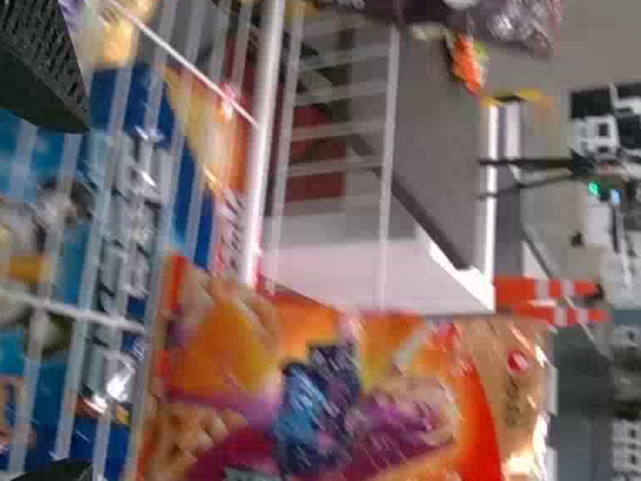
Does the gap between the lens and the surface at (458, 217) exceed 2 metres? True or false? false
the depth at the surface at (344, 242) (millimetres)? around 1682 millimetres
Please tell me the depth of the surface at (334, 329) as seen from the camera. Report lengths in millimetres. around 339 millimetres
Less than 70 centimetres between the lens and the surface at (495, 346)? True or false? true
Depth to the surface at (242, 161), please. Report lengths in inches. around 17.9 inches
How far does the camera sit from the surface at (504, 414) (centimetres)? around 31.8 centimetres
